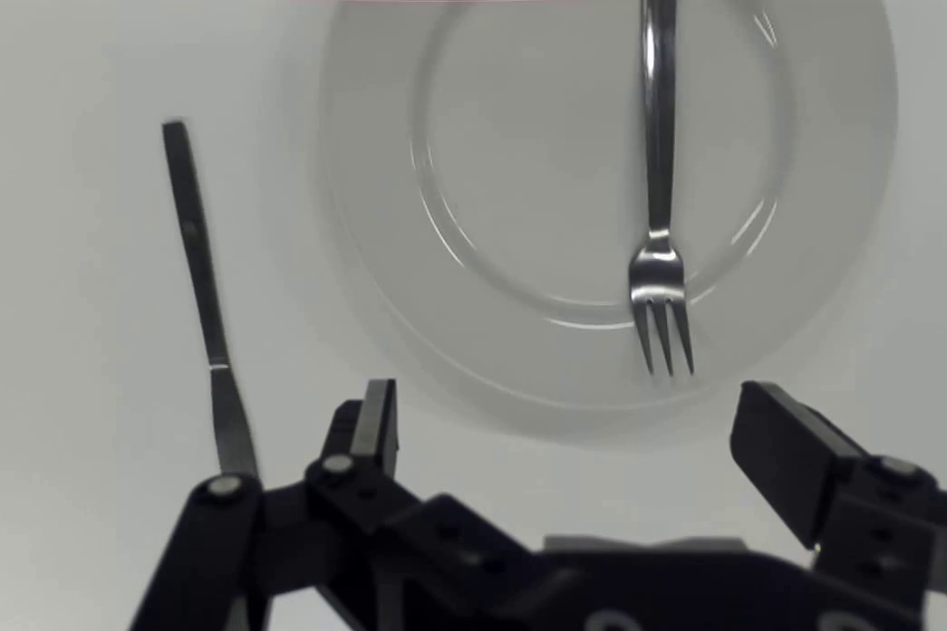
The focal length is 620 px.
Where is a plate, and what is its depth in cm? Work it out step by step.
Position in the image: (479, 119)
Edges: (333, 205), (877, 205)
Size in the image = 877 - 333 = 544 px
Real size: about 26.5 cm
Depth = focal length * real size / size in the image = 620 * 26.5 / 544 = 30.2 cm
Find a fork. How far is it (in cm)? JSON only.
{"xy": [656, 263], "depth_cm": 29.8}
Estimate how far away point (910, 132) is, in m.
0.306
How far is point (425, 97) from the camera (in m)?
0.284
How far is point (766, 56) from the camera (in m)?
0.298
